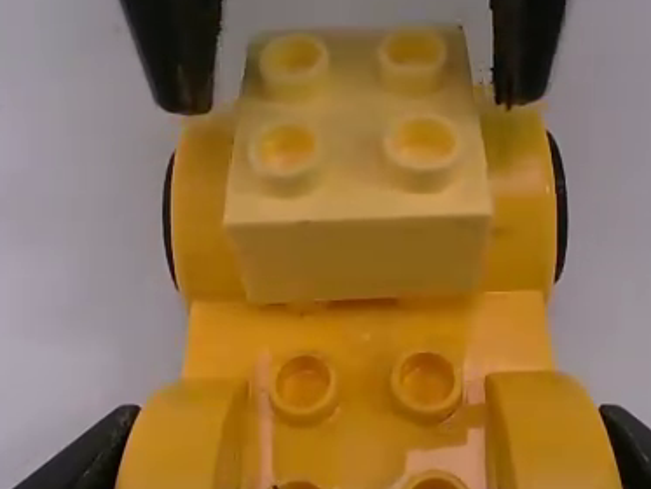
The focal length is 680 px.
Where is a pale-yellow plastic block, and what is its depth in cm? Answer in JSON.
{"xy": [355, 185], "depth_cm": 8.4}
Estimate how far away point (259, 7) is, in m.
0.17
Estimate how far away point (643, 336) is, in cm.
11.3
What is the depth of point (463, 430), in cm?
8.9
